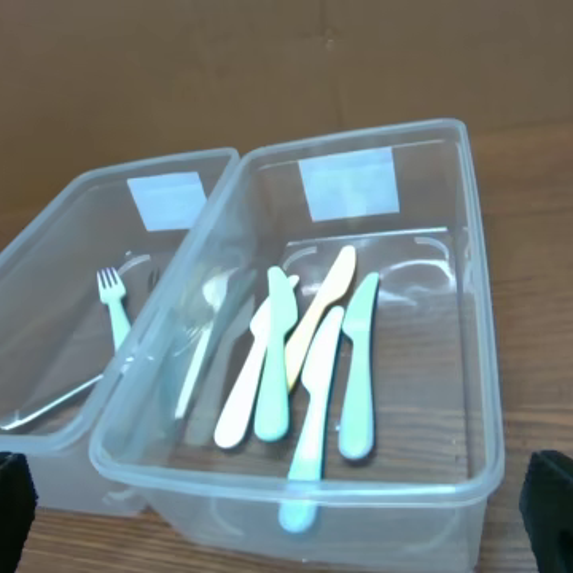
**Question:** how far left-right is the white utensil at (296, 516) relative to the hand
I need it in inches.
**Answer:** 0.4 inches to the right.

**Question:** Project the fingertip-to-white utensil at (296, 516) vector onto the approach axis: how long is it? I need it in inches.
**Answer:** Roughly 3.6 inches.

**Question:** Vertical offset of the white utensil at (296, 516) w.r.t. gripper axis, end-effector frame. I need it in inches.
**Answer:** 4.6 inches down.

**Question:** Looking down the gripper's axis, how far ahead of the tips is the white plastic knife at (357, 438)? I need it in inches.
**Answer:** Roughly 6.8 inches.

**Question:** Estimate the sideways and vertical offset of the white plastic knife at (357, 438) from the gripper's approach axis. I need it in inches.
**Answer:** 2.0 inches to the right, 5.6 inches down.

